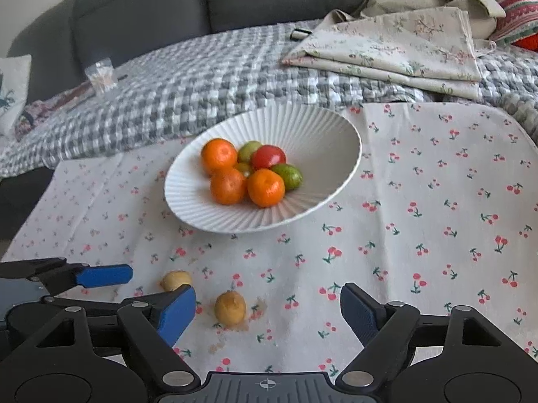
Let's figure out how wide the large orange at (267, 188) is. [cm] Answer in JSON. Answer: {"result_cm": 3.4}
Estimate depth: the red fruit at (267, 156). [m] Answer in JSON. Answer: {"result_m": 0.325}
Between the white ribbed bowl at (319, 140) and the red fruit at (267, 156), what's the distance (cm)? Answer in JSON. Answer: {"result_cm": 6.6}
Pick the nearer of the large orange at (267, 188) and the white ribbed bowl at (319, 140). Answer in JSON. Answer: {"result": "large orange"}
